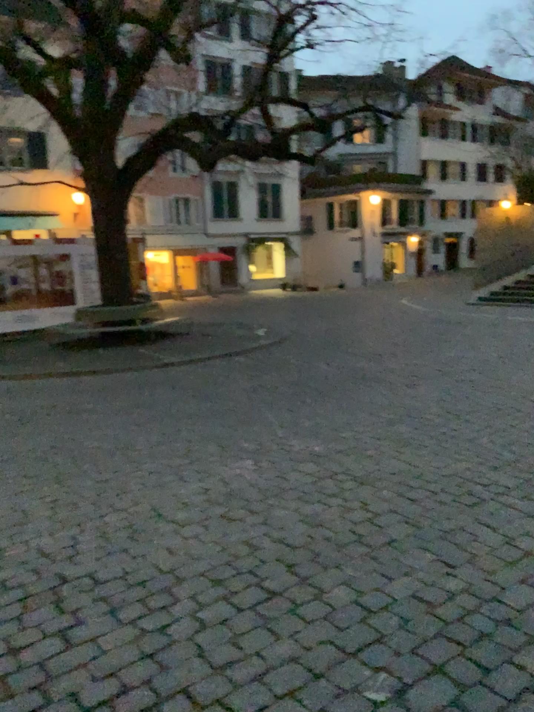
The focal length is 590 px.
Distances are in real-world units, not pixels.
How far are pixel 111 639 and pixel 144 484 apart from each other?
5.61 feet

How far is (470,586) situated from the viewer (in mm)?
2475

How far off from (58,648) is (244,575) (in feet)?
2.66

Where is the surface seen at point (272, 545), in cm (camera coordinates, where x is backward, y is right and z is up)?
(-294, 3, -97)

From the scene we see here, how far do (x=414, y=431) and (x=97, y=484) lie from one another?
8.14ft

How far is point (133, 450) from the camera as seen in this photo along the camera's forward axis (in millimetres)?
4738

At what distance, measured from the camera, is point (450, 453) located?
420cm

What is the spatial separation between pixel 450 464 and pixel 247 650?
2265mm

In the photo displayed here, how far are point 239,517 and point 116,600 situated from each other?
3.03 ft

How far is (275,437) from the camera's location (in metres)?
4.93

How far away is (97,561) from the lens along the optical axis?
2881 millimetres

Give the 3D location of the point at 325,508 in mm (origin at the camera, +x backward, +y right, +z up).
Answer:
(-3354, 336, -907)

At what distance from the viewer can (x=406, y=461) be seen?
4.08 metres

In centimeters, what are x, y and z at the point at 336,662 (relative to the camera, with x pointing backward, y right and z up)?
(-206, 25, -109)

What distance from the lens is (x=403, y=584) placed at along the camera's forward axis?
2516mm

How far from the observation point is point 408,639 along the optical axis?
2.15 meters

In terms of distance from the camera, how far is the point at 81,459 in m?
4.59
